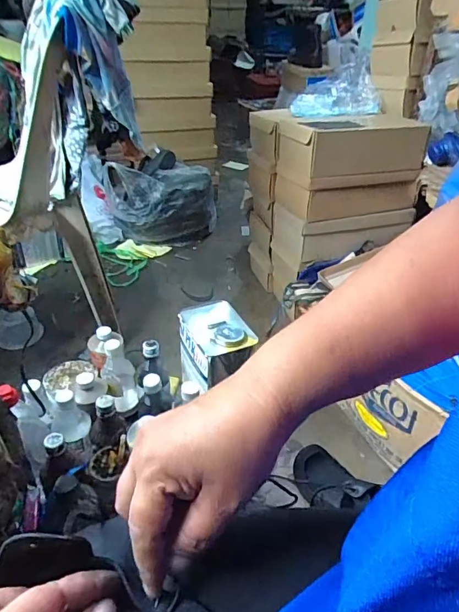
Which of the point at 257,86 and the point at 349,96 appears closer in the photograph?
the point at 349,96

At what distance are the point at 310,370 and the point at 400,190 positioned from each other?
968 millimetres

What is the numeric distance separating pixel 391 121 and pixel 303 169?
0.308 meters

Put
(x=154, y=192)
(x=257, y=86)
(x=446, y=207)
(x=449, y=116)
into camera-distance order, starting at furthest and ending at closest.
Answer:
(x=257, y=86), (x=154, y=192), (x=449, y=116), (x=446, y=207)

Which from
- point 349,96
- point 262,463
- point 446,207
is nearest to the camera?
point 262,463

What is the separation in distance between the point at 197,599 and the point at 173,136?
66.17 inches

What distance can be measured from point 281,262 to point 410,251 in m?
0.944

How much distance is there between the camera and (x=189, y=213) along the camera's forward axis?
5.201ft

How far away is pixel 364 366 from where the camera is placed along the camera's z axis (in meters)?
0.270

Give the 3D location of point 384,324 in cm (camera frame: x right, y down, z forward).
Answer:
(9.5, 1.2, 27.0)

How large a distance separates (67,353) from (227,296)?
483mm

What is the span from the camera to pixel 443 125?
104.8 centimetres

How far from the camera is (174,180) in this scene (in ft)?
4.932

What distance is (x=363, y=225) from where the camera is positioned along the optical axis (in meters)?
1.100

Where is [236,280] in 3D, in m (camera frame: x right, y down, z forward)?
(0.023, -0.080, 1.377)

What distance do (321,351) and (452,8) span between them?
985mm

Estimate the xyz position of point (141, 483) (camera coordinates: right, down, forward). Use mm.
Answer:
(-48, 98, 242)

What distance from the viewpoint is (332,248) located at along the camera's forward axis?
1.107 meters

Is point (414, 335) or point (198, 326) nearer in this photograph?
point (414, 335)

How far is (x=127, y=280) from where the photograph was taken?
1398 millimetres

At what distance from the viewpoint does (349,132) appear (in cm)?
97.2

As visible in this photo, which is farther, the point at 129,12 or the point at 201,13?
the point at 201,13

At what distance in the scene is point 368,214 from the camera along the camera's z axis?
1088 millimetres
